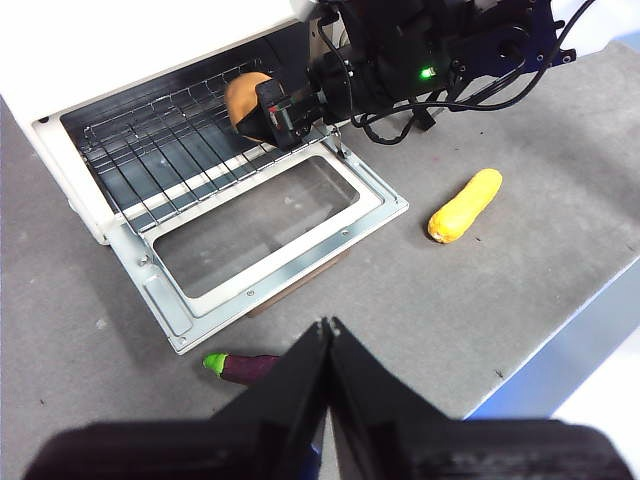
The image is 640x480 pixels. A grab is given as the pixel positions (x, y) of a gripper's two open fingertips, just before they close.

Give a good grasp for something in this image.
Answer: [[446, 198], [483, 224]]

